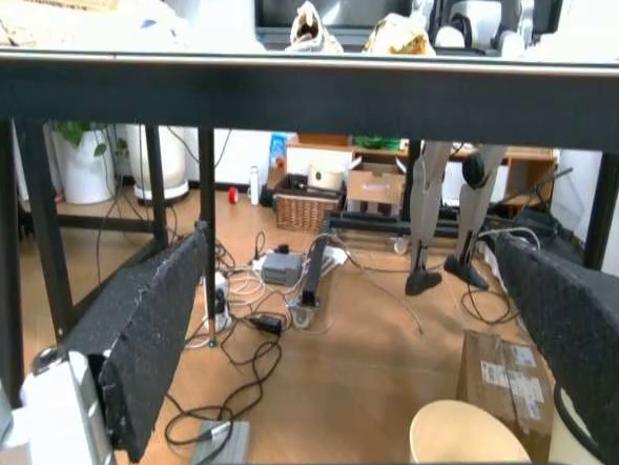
Query: How far off is pixel 579,165 from whoever took this picture?
a. 123 cm
b. 194 cm
Result: b
Query: Please tell me the depth of pixel 501,322 as seen from the camera.
a. 73 cm
b. 145 cm
c. 37 cm
Result: b
Query: I'd like the distance from the camera to pixel 12,5.
a. 42 cm
b. 22 cm
Result: a
Query: i need the depth for pixel 26,222
a. 198 cm
b. 381 cm
c. 733 cm
Result: a
